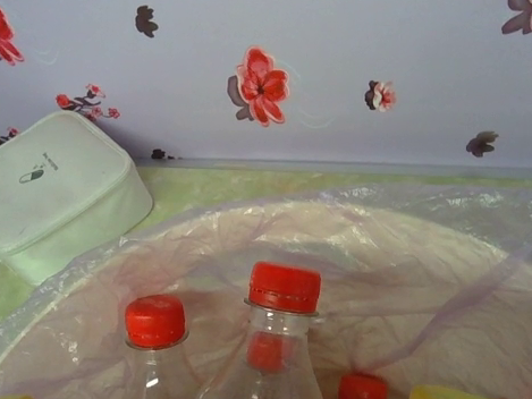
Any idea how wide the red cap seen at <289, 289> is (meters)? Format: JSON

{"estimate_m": 0.019}

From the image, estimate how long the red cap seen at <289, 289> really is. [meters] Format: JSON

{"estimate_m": 0.030}

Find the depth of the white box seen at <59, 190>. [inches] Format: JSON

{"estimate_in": 23.9}

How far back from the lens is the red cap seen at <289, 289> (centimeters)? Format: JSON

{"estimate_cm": 18.7}

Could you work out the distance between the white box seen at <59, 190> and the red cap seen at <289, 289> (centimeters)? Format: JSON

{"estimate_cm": 49.3}

